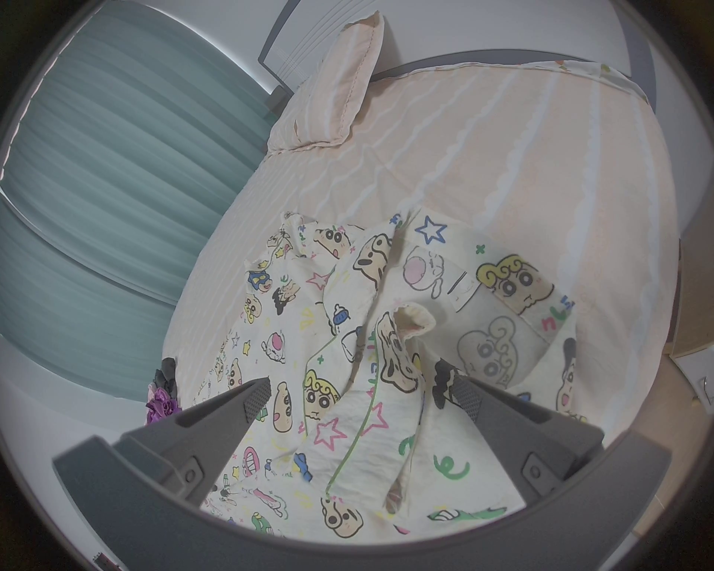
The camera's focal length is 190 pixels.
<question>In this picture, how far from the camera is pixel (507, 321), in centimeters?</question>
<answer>10.2</answer>
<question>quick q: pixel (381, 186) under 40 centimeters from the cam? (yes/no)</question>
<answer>yes</answer>
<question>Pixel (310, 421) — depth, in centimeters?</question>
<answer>14.1</answer>
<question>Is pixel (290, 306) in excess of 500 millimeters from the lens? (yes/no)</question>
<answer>no</answer>
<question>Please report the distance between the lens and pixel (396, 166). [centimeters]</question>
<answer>22.6</answer>
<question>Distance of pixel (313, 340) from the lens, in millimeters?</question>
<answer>184</answer>
